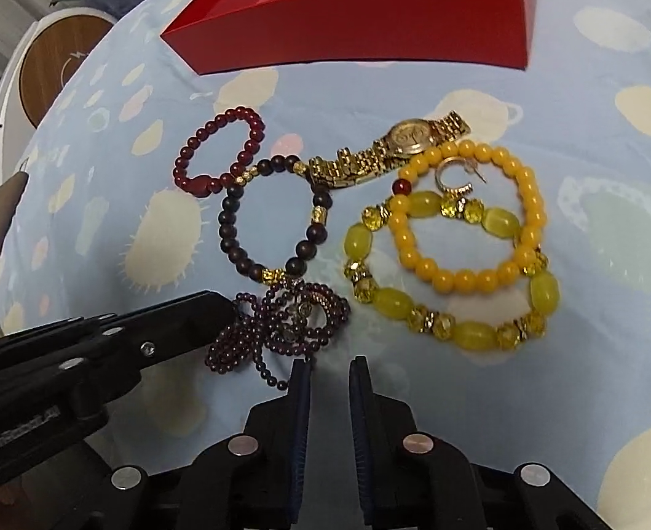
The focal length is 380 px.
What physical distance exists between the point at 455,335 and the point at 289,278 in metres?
0.070

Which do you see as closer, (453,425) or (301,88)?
(453,425)

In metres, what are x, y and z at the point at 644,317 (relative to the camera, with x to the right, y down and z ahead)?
(0.106, 0.017, 0.093)

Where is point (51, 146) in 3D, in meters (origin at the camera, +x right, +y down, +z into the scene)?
(-0.365, -0.162, 0.395)

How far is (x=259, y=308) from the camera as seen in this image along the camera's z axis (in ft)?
0.499

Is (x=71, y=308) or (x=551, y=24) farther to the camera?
(x=71, y=308)

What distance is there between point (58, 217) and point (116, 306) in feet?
0.555

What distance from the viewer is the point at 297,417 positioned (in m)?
0.089

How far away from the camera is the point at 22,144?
2.675 feet

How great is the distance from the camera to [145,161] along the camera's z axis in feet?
0.806

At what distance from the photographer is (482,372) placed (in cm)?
11.2

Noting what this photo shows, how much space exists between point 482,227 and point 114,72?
47.2 centimetres

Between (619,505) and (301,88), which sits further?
(301,88)

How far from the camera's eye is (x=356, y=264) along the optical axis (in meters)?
0.142

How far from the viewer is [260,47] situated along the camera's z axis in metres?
0.209

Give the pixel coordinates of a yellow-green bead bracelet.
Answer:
[476,336]

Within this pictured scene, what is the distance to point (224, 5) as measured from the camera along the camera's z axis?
0.844 feet

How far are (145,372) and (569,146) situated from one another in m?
0.219
